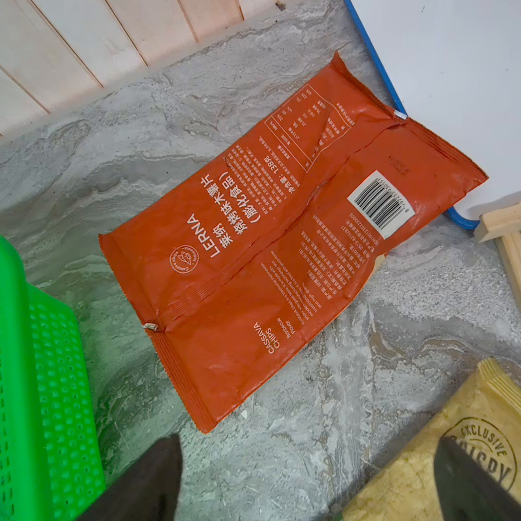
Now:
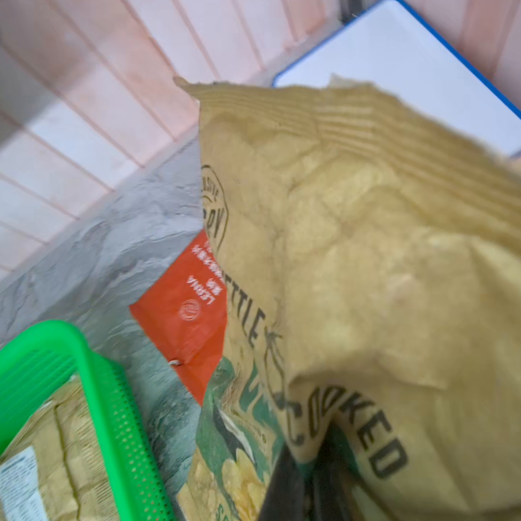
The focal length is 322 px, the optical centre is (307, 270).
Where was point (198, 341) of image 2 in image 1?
[189, 304]
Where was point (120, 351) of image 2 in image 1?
[75, 294]
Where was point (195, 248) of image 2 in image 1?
[205, 179]
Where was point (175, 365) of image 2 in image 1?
[151, 331]
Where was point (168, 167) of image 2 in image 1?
[183, 68]
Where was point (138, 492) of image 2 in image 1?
[65, 518]
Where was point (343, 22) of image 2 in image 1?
out of view
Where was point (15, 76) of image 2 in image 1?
out of view
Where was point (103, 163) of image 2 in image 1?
[96, 40]
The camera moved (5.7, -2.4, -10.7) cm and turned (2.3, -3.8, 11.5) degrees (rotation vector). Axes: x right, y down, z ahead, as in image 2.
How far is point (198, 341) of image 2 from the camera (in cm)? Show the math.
In image 1: (189, 304)
Lens distortion: small
Without the rotation = (189, 304) rotated by (-2.3, 3.8, -11.5) degrees = (222, 337)
Parallax in x = 222 − 198 = 24 px
Pixels from centre = 222 − 307 = -85 px
Depth = (focal length × move right − pixels from centre × move ahead) / parallax = (322 × 5.7 − (-85) × (-10.7)) / 24 = (1835.4 − 909.5) / 24 = 925.9 / 24 = 38.6 cm
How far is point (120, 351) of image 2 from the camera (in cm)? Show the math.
In image 1: (75, 294)
Lens distortion: small, but non-square pixels can throw off triangulation
Depth ≈ 43.4 cm
